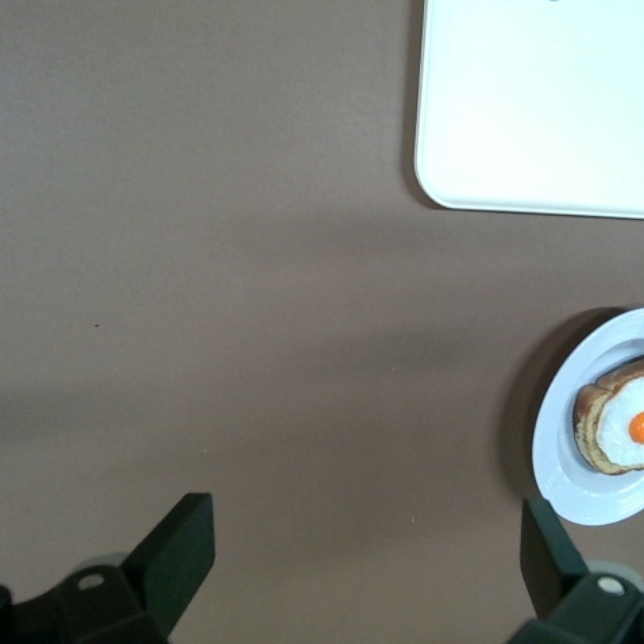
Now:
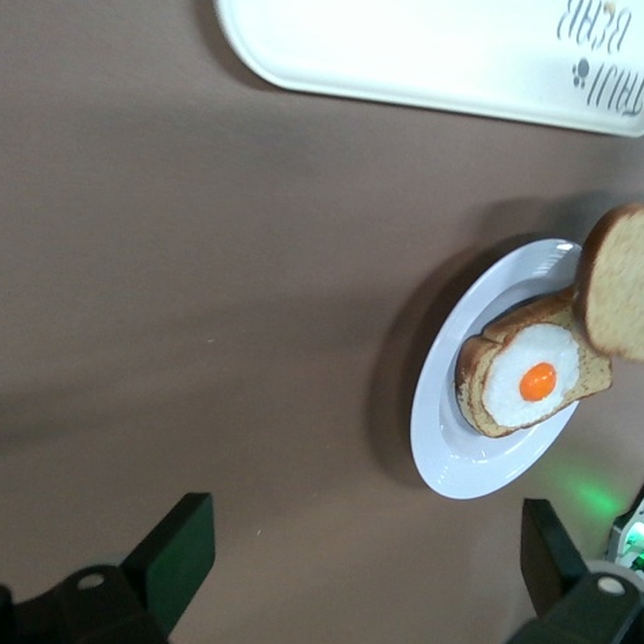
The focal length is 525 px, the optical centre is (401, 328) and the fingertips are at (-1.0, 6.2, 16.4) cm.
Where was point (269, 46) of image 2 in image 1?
[444, 182]
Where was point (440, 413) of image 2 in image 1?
[559, 446]
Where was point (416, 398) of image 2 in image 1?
[537, 429]
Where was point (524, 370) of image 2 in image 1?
[633, 415]
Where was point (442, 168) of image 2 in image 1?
[561, 253]
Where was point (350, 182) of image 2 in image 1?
[491, 265]
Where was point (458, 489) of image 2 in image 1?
[574, 514]
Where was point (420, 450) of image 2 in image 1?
[541, 472]
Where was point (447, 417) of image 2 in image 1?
[565, 451]
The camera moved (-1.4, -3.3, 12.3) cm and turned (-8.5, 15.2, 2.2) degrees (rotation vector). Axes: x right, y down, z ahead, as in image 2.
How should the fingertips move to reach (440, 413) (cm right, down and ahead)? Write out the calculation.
Match in image 1: (559, 446)
Lens distortion: small
Corrected for the turn = (559, 446) rotated by (8.5, -15.2, -2.2) degrees = (416, 359)
Parallax in y = 359 - 413 = -54 px
Pixels from centre = 359 - 328 = 31 px
Depth = (focal length * move down - pixels from centre * move ahead) / parallax = (525 * (-3.3) - 31 * 12.3) / (-54) = (-1732.5 - 381.3) / (-54) = -2113.8 / (-54) = 39.1 cm
Right of the camera = (x - centre x) * depth / focal length = (440 - 401) * 39.1 / 525 = 2.9 cm
Down from the camera = (y - centre y) * depth / focal length = (413 - 328) * 39.1 / 525 = 6.3 cm
Offset = (right, down, depth) - fingertips = (2.9, 6.3, 39.1) - (-1.0, 6.2, 16.4) = (3.9, 0.1, 22.7) cm
Would the fingertips close on that exact spot? no
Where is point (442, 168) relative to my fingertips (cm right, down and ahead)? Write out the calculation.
Match in image 1: (561, 253)
Lens distortion: small
Corrected for the turn = (561, 253) rotated by (8.5, -15.2, -2.2) degrees = (415, 172)
Parallax in x = 415 - 442 = -27 px
Pixels from centre = 415 - 401 = 14 px
Depth = (focal length * move right - pixels from centre * move ahead) / parallax = (525 * (-1.4) - 14 * 12.3) / (-27) = (-735 - 172.2) / (-27) = -907.2 / (-27) = 33.6 cm
Right of the camera = (x - centre x) * depth / focal length = (442 - 401) * 33.6 / 525 = 2.6 cm
Down from the camera = (y - centre y) * depth / focal length = (168 - 328) * 33.6 / 525 = -10.2 cm
Offset = (right, down, depth) - fingertips = (2.6, -10.2, 33.6) - (-1.0, 6.2, 16.4) = (3.6, -16.4, 17.2) cm
Would the fingertips close on that exact spot? no
